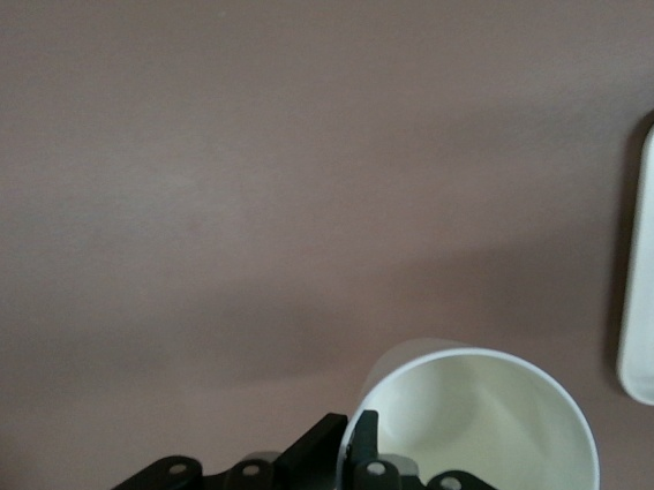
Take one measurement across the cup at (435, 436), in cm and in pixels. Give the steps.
Real size ≈ 8.3 cm
Edges: (345, 433), (594, 442)
Apparent size = √((594 - 345)² + (442 - 433)²) = 249 px
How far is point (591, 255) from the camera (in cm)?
32.6
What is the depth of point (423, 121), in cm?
30.2
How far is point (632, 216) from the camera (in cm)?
31.9
